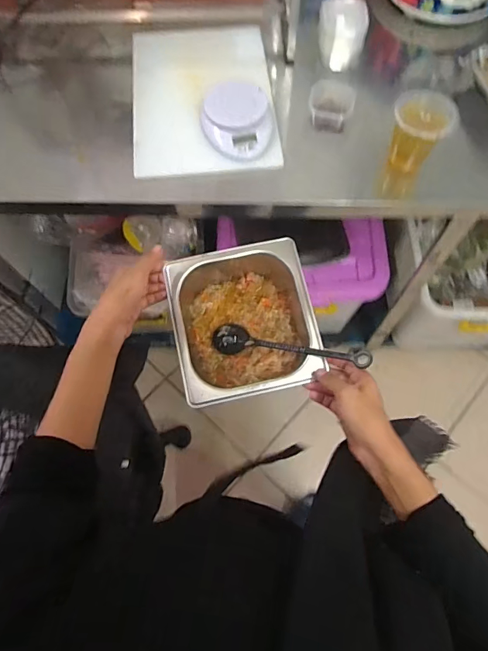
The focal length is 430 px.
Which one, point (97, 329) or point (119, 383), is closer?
point (97, 329)

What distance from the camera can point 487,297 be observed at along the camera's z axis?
1.194 metres

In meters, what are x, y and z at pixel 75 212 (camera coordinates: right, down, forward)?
(-0.417, -0.281, 1.064)

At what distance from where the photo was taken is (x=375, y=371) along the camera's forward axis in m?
1.418

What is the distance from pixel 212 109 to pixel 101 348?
1.627ft

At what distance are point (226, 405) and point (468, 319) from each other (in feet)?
2.441

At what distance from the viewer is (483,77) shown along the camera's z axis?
73.8 centimetres

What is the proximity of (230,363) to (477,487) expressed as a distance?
115.5cm

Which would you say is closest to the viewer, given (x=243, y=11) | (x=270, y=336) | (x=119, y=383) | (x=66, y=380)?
(x=66, y=380)

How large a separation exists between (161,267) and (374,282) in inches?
25.65

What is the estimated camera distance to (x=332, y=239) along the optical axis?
3.350 feet

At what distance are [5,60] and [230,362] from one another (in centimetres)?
79.4

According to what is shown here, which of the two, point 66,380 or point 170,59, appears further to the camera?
point 170,59

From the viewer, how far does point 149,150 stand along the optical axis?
0.723 meters

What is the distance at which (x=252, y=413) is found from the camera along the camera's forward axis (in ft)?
4.502

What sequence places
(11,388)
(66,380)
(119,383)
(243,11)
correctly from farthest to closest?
(119,383)
(11,388)
(243,11)
(66,380)

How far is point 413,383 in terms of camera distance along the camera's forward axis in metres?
1.394

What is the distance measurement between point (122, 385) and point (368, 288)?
0.672 meters

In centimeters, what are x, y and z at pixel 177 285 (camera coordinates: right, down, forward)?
(-7.9, -4.7, 51.2)

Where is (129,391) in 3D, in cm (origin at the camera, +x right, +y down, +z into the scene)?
(-30.1, 17.3, 114.2)

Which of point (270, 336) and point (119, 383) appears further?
point (119, 383)

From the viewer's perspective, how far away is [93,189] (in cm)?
106.5

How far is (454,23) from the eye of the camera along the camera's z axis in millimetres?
833
